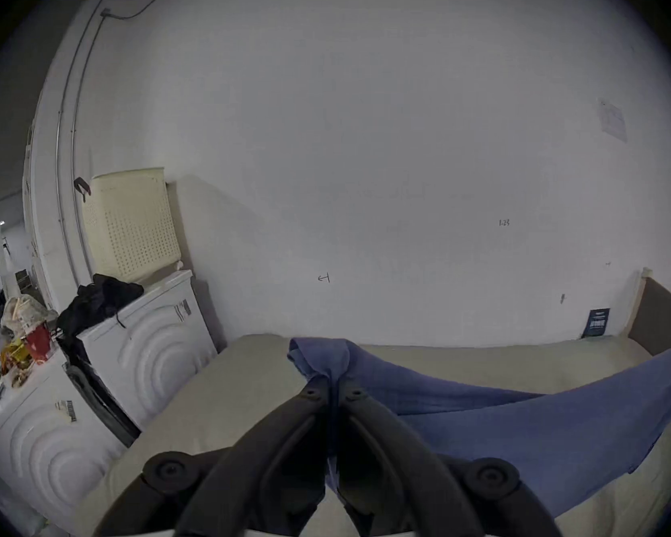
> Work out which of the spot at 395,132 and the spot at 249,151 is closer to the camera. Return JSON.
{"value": "spot at 395,132"}
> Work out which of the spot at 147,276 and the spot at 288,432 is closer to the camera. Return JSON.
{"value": "spot at 288,432"}
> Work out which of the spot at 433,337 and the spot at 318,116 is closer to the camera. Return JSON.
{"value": "spot at 318,116"}
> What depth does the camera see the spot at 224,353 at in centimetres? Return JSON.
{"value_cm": 84.6}
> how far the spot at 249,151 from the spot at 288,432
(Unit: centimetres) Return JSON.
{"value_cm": 91.2}
